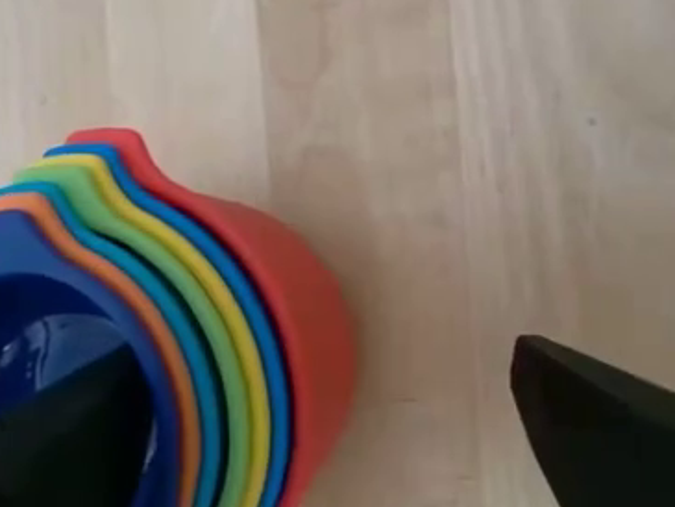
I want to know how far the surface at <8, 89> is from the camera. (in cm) 16.7 centimetres
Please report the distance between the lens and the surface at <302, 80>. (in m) 0.144 metres
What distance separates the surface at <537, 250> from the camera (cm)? 13.3 centimetres
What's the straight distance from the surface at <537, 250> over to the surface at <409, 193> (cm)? 3.0 centimetres
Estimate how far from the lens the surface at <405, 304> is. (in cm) 14.0 centimetres
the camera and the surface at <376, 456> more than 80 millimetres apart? yes
